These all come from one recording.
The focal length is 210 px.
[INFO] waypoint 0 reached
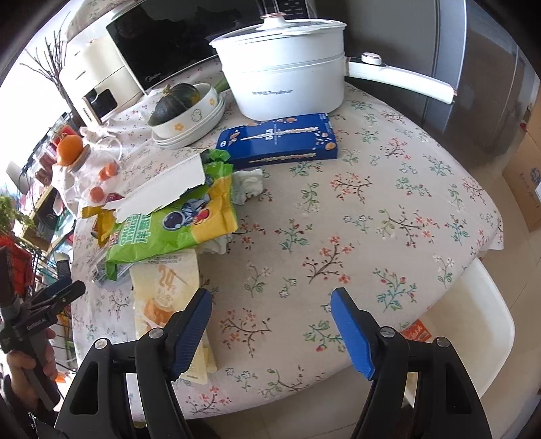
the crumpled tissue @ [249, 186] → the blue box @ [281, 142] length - 8.5 centimeters
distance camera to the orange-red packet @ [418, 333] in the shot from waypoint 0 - 38.0 centimeters
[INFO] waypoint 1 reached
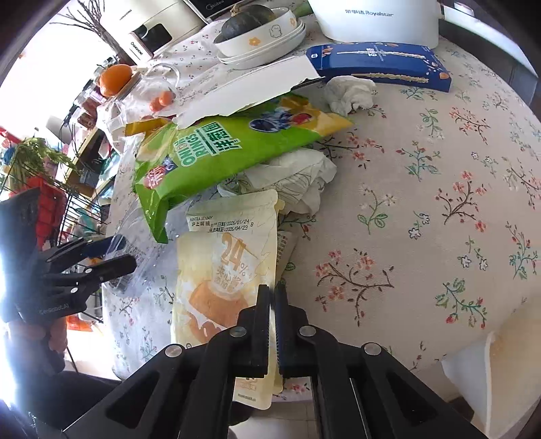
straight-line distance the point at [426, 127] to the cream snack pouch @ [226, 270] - 21.7 centimeters
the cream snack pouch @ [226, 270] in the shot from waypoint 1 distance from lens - 13.9 centimeters
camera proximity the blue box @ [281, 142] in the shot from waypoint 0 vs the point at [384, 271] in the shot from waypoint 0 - The point at [384, 271] in the shot from waypoint 0
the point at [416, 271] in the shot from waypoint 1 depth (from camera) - 11.5 centimeters
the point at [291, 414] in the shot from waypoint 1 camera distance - 12.0 centimeters
